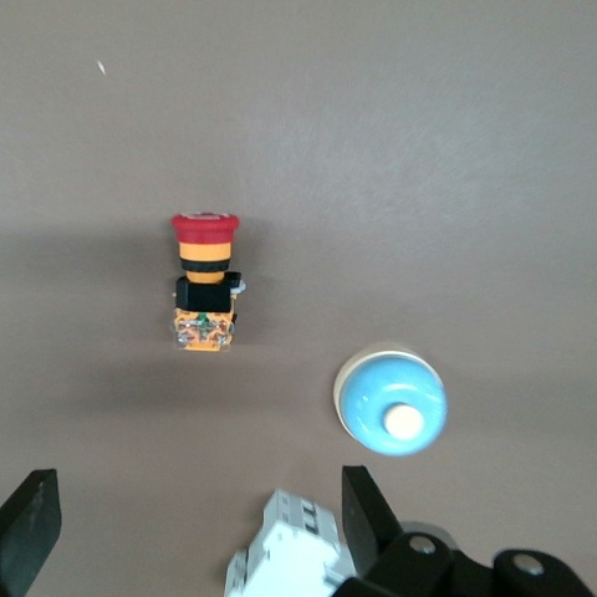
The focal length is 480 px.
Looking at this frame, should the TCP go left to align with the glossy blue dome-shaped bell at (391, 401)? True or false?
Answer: false
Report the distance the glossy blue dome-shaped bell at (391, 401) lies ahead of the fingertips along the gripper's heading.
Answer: Approximately 101 millimeters.
